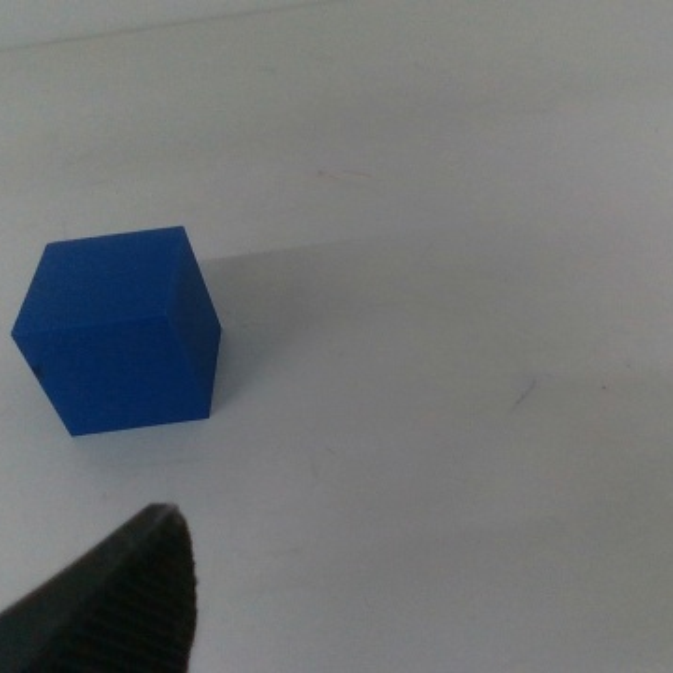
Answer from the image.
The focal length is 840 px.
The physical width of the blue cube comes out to 0.075 meters.
